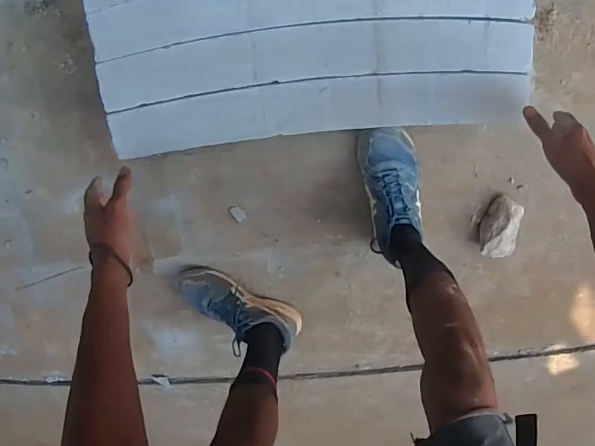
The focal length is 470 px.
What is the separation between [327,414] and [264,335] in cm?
49.7

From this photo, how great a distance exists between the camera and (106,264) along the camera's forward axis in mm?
449

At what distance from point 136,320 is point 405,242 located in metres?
0.665

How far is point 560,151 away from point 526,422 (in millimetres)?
298

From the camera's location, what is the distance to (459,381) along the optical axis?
1.521 feet

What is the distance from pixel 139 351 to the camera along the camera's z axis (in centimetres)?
110.1

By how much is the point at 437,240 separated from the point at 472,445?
0.571 metres

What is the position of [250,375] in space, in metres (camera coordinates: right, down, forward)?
(-0.088, 0.275, 0.814)

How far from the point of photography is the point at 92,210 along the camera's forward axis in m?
0.481

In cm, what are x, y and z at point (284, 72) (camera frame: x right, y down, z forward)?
(-2.0, -19.7, 58.9)

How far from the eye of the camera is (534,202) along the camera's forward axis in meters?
0.900

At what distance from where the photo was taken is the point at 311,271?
0.993 metres

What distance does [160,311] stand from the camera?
1057 millimetres

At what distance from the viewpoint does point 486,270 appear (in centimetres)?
98.0

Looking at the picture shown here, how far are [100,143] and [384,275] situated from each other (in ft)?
2.132

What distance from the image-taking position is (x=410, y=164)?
81.4cm

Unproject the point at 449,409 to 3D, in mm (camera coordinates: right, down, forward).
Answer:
(163, 201, 456)
